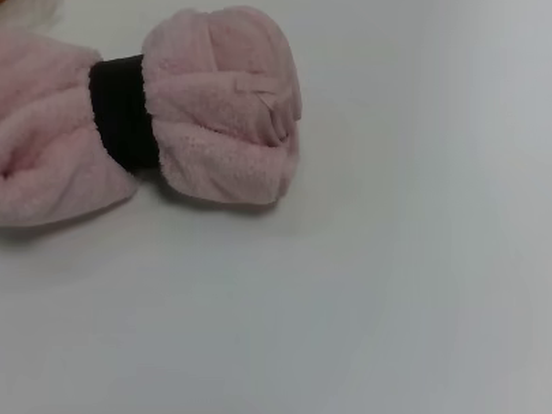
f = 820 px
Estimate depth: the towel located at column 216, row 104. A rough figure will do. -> approx. 367 mm
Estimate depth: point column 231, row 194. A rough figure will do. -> approx. 384 mm
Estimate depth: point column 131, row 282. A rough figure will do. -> approx. 395 mm
